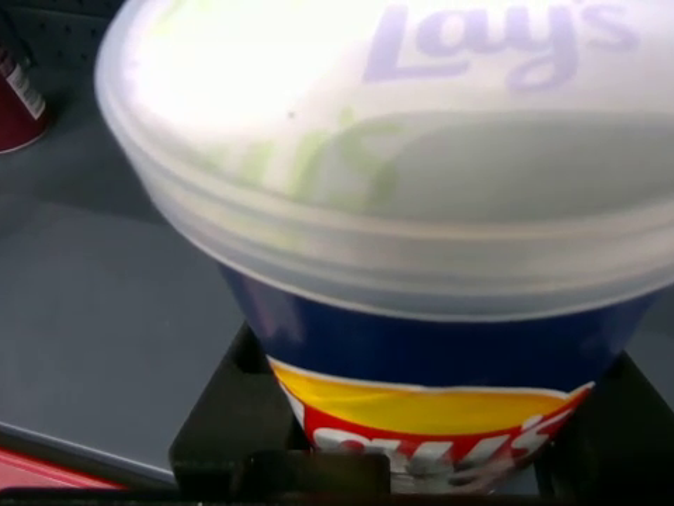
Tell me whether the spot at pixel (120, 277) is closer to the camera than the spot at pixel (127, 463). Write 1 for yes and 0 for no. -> 0
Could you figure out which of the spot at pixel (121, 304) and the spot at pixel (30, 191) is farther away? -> Looks like the spot at pixel (30, 191).
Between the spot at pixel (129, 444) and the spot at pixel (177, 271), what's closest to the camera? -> Closer: the spot at pixel (129, 444)
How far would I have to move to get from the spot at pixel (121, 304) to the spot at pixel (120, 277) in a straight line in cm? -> I'd say 2.0 cm.
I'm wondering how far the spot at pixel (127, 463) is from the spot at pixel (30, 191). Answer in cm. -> About 21.6 cm, straight-line.
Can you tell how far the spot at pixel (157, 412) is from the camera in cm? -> Close to 23.4 cm.
